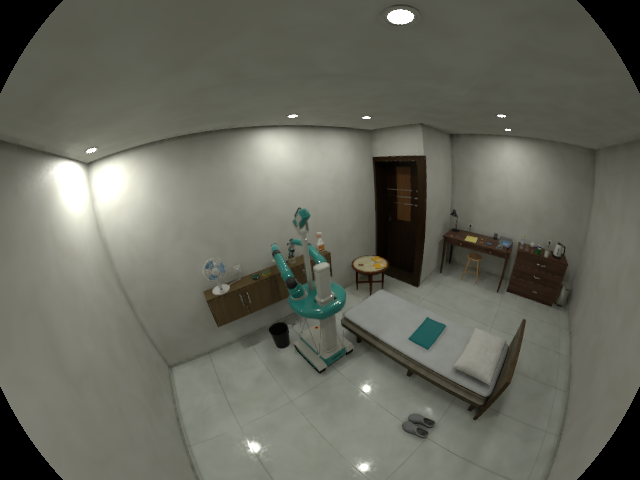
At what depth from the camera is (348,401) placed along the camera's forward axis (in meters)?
1.626

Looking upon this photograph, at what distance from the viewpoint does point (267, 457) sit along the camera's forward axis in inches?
42.25

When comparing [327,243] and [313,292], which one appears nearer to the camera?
[313,292]

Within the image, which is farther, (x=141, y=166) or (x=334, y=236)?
(x=334, y=236)

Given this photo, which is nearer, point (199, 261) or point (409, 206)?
point (199, 261)

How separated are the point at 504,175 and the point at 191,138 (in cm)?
450.0

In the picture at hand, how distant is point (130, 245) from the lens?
152.8cm

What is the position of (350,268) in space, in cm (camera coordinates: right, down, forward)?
(51.5, 48.2, 353.7)

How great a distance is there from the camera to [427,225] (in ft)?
9.854

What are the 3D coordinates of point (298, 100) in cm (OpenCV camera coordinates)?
(-16.9, -109.4, 140.9)

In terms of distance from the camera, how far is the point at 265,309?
2.691 meters

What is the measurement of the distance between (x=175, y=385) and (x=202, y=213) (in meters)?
2.104

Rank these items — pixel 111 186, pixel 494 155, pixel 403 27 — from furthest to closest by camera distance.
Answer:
pixel 494 155
pixel 111 186
pixel 403 27

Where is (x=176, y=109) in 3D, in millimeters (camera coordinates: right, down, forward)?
(-940, -855, 978)

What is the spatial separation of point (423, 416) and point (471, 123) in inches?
132.31

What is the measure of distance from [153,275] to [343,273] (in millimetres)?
2757

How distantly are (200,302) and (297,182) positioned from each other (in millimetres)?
1875

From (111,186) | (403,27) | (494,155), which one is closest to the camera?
(403,27)

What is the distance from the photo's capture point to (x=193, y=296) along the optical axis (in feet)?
6.750

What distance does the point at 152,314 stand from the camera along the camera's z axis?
1.762m

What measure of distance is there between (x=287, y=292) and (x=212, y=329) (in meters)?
1.097

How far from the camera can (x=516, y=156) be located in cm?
222.0

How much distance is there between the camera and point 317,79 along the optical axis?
1.026 meters
